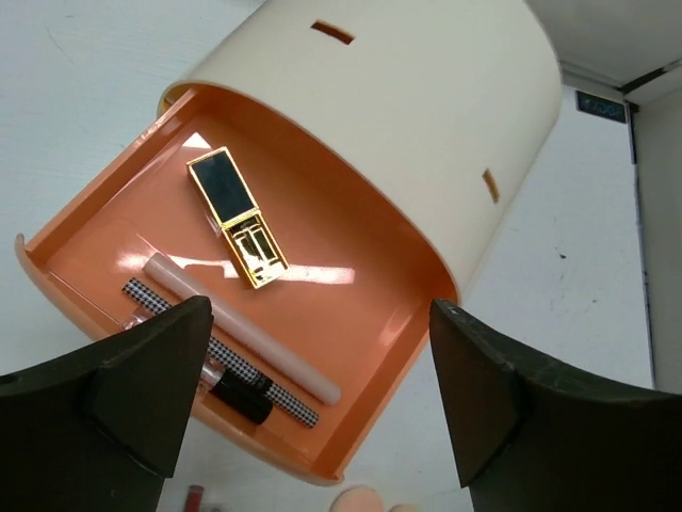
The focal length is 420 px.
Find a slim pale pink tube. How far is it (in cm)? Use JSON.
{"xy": [160, 267], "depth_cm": 21.8}
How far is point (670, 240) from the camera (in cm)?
66.5
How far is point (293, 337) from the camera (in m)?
0.243
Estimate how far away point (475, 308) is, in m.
0.505
